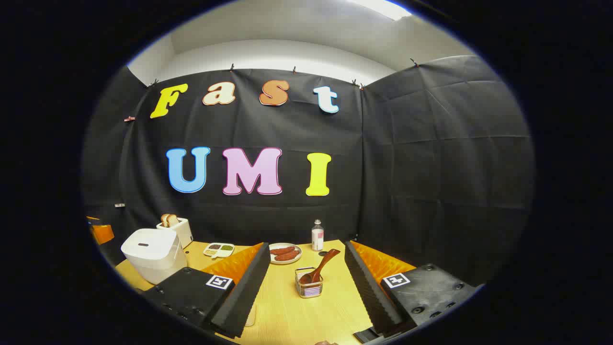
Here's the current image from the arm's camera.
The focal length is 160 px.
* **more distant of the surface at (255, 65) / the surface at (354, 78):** surface at (354, 78)
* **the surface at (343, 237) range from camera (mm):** 1121
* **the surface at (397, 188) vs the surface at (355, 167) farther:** surface at (355, 167)
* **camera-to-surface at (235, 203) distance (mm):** 864
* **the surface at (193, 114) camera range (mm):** 766
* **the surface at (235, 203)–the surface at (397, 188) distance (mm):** 1051
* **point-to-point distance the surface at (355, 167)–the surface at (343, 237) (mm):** 648
